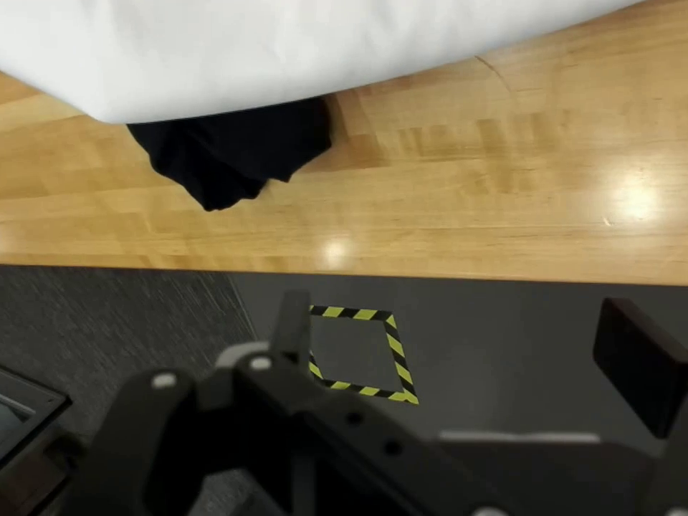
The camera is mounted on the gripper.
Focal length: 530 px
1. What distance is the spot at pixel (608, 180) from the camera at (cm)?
~31.6 centimetres
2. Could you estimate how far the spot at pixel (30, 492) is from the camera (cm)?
~388.8 centimetres
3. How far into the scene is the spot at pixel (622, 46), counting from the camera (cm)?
~27.5 centimetres
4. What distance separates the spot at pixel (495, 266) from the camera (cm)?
~38.6 centimetres
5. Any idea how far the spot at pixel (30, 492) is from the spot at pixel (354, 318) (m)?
~3.445 metres
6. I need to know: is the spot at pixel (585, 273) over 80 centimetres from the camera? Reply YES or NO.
NO
